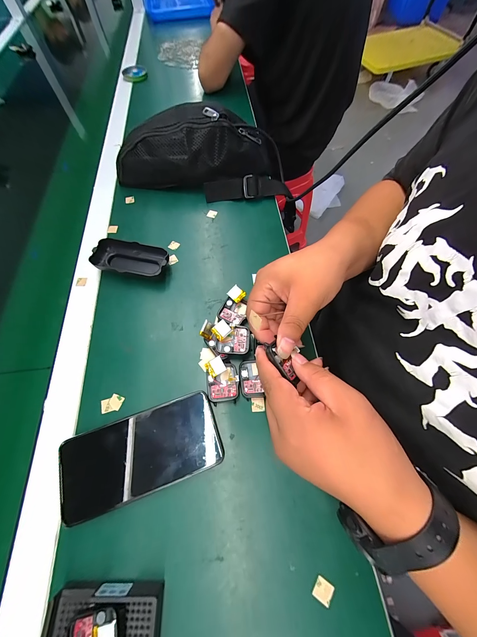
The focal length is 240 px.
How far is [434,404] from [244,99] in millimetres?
807

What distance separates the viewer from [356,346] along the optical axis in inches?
12.04

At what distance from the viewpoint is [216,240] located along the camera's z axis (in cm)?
39.3

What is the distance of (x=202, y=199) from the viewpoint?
0.42 m

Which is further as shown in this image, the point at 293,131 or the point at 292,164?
the point at 292,164

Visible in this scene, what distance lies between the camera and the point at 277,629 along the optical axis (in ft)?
0.73

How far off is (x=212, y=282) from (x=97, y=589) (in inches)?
13.14

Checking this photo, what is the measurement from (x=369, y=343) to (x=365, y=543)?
0.593 ft

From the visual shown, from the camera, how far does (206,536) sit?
24.4 cm

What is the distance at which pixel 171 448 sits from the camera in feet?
0.86

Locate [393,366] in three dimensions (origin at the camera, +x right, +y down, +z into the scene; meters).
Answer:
(0.158, 0.048, 0.252)

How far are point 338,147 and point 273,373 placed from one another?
6.522 feet

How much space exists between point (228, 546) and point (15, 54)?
1339 millimetres

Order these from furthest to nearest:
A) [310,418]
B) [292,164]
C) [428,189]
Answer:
[292,164], [428,189], [310,418]

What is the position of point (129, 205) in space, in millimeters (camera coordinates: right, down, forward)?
(-200, -209, 425)

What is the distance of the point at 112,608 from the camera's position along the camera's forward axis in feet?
0.68

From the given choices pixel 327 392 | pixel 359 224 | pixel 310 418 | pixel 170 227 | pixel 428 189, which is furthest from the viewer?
pixel 170 227

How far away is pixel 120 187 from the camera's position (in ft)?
1.44

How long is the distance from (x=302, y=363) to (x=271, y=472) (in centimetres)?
13.3

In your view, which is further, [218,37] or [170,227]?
[218,37]

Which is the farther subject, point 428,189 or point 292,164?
point 292,164

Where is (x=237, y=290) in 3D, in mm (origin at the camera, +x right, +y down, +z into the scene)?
(-2, -40, 336)

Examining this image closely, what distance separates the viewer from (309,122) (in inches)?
26.83
